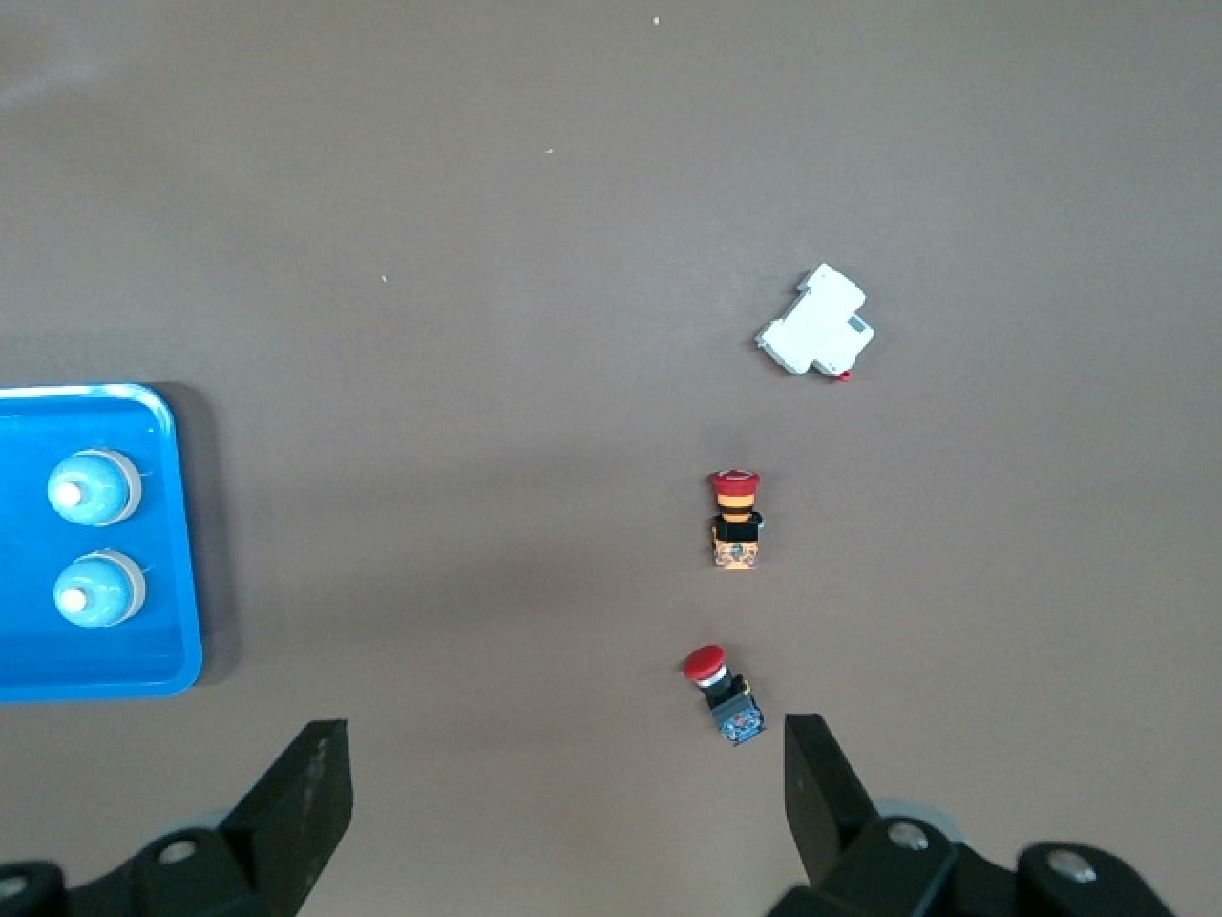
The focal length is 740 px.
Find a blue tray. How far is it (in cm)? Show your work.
Position in the image: (142, 658)
Opposite edges: (90, 387), (102, 698)
Size in the image = sqrt((102 - 90)^2 + (698 - 387)^2) = 311 px
Real size: about 26.7 cm
Distance = focal length * real size / size in the image = 740 * 26.7 / 311 = 63.5 cm
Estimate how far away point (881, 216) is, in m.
0.58
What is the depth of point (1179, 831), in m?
0.65
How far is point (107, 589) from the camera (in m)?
0.60
